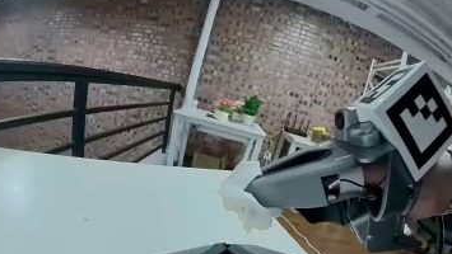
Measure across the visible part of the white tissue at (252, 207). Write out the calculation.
Real size ≈ 6.2 cm
Edge pixels: (234, 170), (263, 228)
Size in pixels = √((263 - 234)² + (228 - 170)²) = 65 px
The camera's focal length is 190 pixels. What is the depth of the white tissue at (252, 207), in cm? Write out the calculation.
Distance from the camera = focal length × real size / size in pixels = 190 × 6.2 / 65 = 18.1 cm
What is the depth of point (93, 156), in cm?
269.9
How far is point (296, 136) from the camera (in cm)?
206.5
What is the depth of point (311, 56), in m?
2.17
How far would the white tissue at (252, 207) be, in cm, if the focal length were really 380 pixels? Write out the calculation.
Distance from the camera = focal length × real size / size in pixels = 380 × 6.2 / 65 = 36.2 cm
